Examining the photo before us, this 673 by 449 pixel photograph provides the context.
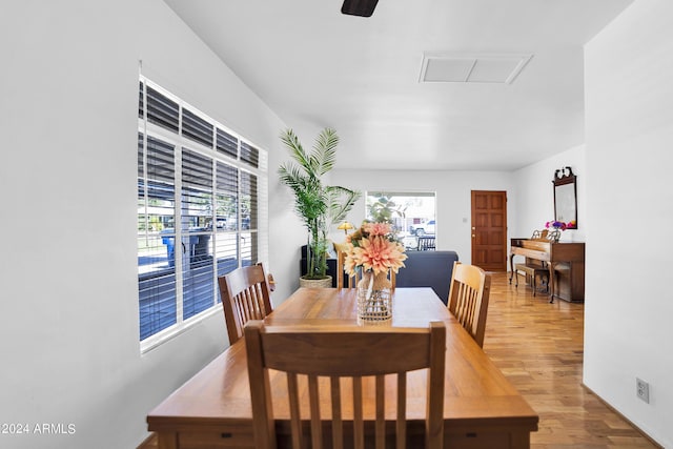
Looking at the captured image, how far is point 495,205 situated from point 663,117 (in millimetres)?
6673

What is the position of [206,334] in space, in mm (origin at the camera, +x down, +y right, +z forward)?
(772, -907, 2371)

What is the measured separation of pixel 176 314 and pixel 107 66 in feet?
4.56

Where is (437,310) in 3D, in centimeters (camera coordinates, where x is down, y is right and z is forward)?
(41, 48, 162)

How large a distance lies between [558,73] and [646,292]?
1861mm

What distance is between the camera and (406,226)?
827cm

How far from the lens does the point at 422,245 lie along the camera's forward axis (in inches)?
325

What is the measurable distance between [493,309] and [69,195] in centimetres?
443

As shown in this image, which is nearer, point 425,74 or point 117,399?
point 117,399

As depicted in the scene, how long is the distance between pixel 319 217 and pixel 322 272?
72 centimetres

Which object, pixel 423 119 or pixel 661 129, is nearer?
pixel 661 129

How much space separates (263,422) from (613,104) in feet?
8.21

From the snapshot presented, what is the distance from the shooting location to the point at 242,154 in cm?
314

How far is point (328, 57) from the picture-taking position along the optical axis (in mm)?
2469

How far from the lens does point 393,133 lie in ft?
15.1

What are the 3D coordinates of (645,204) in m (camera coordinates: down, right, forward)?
(-0.11, 1.62, 1.78)

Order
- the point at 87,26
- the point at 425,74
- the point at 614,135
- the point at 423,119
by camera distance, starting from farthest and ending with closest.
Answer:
the point at 423,119 > the point at 425,74 > the point at 614,135 > the point at 87,26

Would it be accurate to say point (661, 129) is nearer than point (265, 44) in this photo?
Yes

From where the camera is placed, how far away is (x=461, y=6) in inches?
74.0

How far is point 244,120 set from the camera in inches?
120

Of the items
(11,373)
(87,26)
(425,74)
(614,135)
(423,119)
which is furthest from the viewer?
(423,119)

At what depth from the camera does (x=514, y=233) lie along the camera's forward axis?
7832mm

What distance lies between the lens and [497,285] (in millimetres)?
6004
